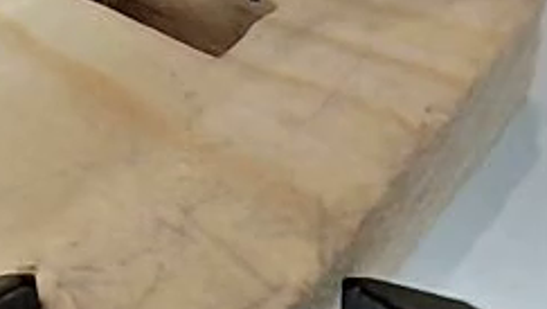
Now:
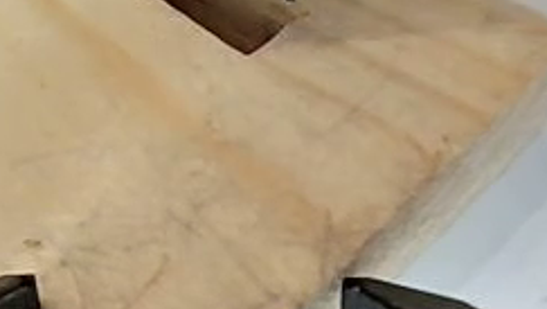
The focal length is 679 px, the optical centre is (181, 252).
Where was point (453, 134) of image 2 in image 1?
moved
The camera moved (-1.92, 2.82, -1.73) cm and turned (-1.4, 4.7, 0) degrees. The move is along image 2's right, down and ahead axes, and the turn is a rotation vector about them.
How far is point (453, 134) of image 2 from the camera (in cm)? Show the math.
In image 1: it moved, so can't triangulate
Depth ≈ 10.7 cm
